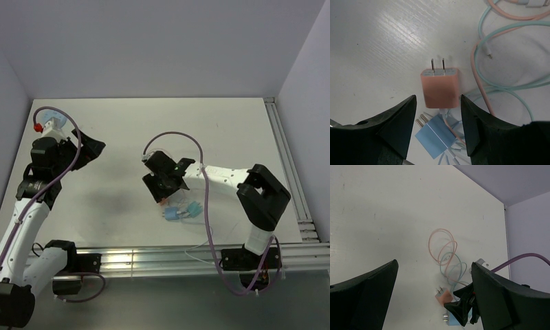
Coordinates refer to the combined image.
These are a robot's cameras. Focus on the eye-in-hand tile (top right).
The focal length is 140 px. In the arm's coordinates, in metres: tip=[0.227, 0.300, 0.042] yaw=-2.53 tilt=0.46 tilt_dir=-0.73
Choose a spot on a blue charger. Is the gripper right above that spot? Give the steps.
Blue charger: pixel (434, 137)
Where the gripper would land: (438, 97)
Offset right in the image ~ -0.006 m
Offset up in the image ~ -0.062 m
Image right, in the arm's axes = (cos(yaw), sin(yaw)) = (cos(-2.53), sin(-2.53)) = (-0.819, -0.574)
Image up, in the arm's axes = (-sin(yaw), cos(yaw)) = (0.574, -0.819)
Move = offset right * image right + offset up * image up = -0.006 * (-0.819, -0.574) + (-0.062) * (0.574, -0.819) = (-0.031, 0.054) m
Goal = tip + move = (0.227, 0.300) + (-0.031, 0.054) = (0.196, 0.354) m
Distance to move = sqrt((-0.031)**2 + 0.054**2) = 0.062 m
Lined up (within 0.02 m)? 0.062 >= 0.02, so no
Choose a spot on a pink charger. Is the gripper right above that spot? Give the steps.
Pink charger: pixel (440, 87)
Where the gripper would land: (438, 97)
Offset right in the image ~ 0.003 m
Offset up in the image ~ 0.013 m
Image right, in the arm's axes = (cos(yaw), sin(yaw)) = (cos(-2.53), sin(-2.53)) = (-0.819, -0.574)
Image up, in the arm's axes = (-sin(yaw), cos(yaw)) = (0.574, -0.819)
Move = offset right * image right + offset up * image up = 0.003 * (-0.819, -0.574) + 0.013 * (0.574, -0.819) = (0.005, -0.012) m
Goal = tip + move = (0.227, 0.300) + (0.005, -0.012) = (0.232, 0.288) m
Distance to move = sqrt(0.005**2 + (-0.012)**2) = 0.013 m
Lined up (within 0.02 m)? 0.013 < 0.02, so yes
